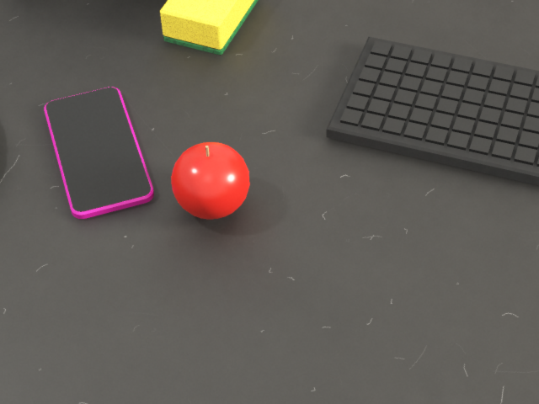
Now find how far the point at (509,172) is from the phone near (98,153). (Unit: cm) 35.1
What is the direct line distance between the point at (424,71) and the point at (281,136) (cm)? 14.5
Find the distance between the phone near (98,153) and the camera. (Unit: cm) 94.9
